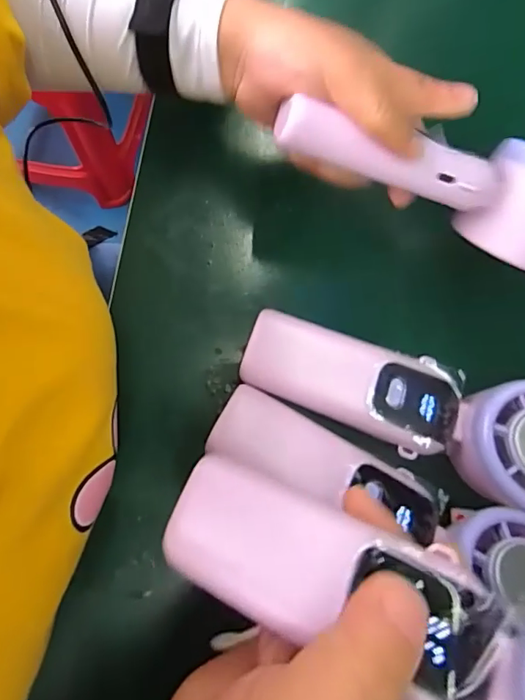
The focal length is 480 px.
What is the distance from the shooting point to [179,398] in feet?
0.95

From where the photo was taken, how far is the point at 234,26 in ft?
0.70

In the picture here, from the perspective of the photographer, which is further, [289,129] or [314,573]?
[289,129]

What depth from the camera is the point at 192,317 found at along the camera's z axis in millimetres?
290

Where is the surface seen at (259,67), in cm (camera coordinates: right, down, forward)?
(-0.2, -14.1, 21.4)

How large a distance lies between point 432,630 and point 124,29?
0.28 metres

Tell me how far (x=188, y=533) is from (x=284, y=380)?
94 millimetres

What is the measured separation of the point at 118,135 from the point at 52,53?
2.384 feet

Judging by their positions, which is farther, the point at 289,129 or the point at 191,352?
the point at 191,352

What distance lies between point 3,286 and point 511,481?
229mm

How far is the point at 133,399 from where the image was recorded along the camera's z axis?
0.29 m

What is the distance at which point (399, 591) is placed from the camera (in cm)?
16.9

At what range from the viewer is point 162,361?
0.29 metres

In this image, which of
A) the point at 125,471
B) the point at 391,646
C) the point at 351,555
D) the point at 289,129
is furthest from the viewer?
the point at 125,471

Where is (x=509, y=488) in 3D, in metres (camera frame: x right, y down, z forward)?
(0.102, 0.053, 0.247)

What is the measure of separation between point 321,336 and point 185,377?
0.08m

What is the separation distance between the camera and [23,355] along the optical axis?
0.18 m

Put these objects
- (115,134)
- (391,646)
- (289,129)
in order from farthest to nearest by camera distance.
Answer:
(115,134)
(289,129)
(391,646)

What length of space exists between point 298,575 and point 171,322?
0.15 meters

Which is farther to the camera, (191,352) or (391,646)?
(191,352)

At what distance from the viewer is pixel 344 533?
194 mm

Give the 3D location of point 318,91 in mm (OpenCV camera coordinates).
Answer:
(25, -120, 205)

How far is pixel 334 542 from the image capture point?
0.19 m
